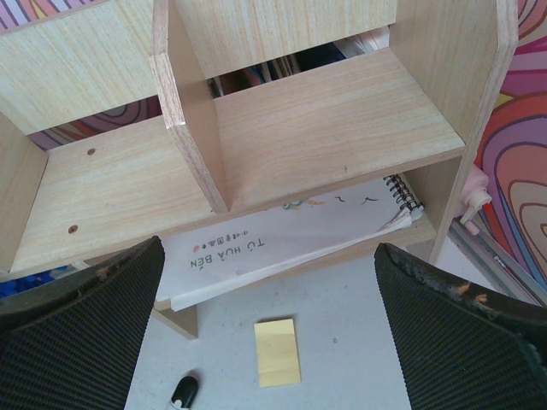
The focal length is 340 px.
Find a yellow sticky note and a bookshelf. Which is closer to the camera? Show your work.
Yellow sticky note: pixel (276, 342), depth ≈ 43.6 cm
Bookshelf: pixel (405, 107), depth ≈ 27.6 cm
Compare the depths: 27.6 < 43.6
Closer to the camera: bookshelf
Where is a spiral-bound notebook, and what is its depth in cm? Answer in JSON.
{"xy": [211, 260], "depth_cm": 36.7}
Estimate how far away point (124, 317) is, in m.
0.11
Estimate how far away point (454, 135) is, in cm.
24.8
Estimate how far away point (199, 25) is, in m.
0.27
